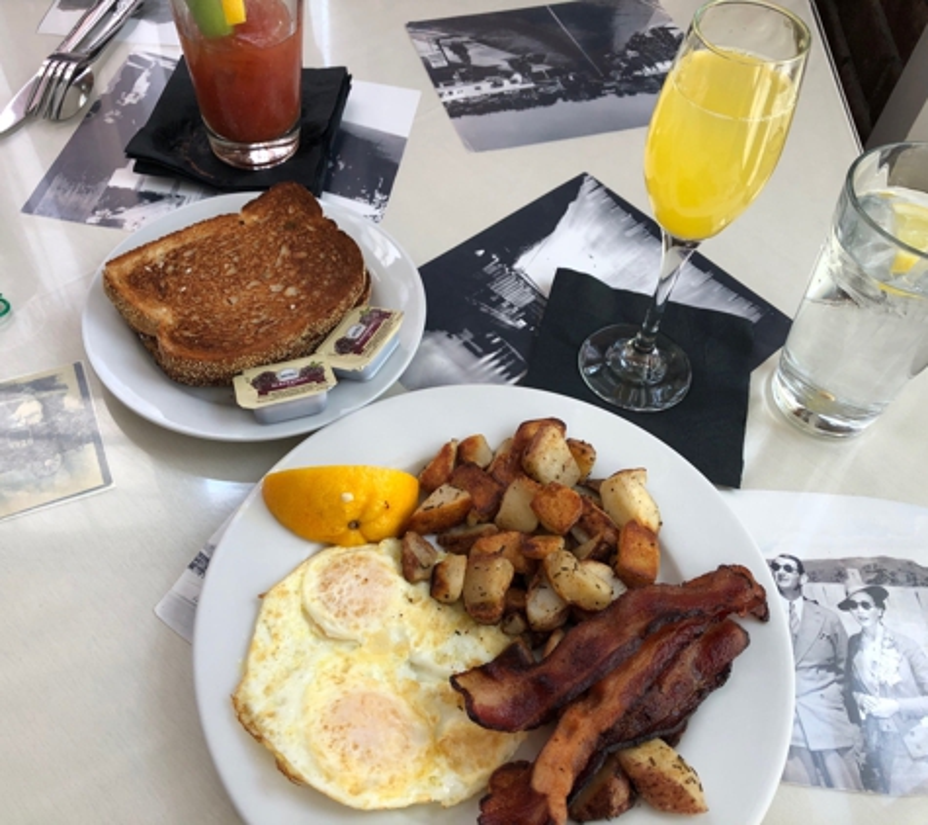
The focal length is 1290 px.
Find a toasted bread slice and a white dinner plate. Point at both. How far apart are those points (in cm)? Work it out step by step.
Toasted bread slice: pixel (239, 288), depth ≈ 63.6 cm
White dinner plate: pixel (219, 403), depth ≈ 59.3 cm
Offset in the image plane ≈ 5.7 cm
Depth offset = 63.6 - 59.3 = 4.3 cm
Distance = √(offset in the image plane² + depth offset²) = √(5.7² + 4.3²) = 7.1 cm
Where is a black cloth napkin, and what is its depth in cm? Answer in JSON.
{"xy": [684, 327], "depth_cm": 65.4}
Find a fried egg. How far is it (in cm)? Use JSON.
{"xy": [368, 685], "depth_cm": 49.8}
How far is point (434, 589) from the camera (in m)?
0.518
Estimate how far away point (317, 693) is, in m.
0.494
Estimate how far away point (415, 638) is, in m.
0.510
